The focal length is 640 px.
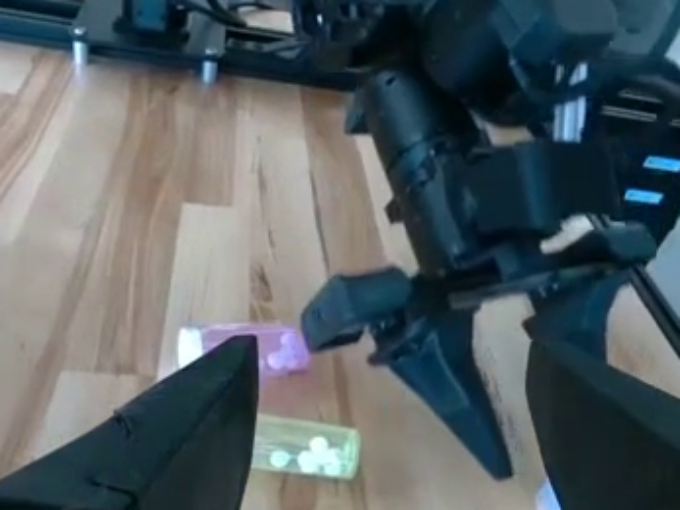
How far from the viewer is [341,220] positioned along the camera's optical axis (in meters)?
0.432

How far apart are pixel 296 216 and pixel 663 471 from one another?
0.366 meters

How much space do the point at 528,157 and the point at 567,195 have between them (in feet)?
0.080

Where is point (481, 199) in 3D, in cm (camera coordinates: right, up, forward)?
(5.8, 2.3, 26.2)

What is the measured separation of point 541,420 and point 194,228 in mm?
322

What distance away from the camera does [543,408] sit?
0.099 metres

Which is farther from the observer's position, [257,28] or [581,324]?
[257,28]

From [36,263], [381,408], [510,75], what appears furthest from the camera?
[36,263]

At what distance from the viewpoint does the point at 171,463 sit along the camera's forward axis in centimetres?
6.4

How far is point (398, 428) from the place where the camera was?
12.12 inches

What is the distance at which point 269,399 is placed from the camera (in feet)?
1.004

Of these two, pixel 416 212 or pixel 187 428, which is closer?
pixel 187 428

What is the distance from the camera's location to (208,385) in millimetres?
84

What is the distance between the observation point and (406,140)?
0.916 ft

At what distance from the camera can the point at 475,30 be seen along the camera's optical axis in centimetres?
25.3

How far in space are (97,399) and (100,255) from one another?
10.0 centimetres

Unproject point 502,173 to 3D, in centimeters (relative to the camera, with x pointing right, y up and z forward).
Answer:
(6.6, 3.3, 25.8)

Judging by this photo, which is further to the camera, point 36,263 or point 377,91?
point 36,263

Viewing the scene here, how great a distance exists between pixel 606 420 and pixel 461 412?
0.189 meters

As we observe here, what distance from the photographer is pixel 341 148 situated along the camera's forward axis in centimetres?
50.9

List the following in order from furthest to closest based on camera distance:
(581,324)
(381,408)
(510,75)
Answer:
(381,408)
(581,324)
(510,75)

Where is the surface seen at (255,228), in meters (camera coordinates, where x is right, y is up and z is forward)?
(-0.054, 0.017, 0.408)

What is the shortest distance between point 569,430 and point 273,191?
368mm
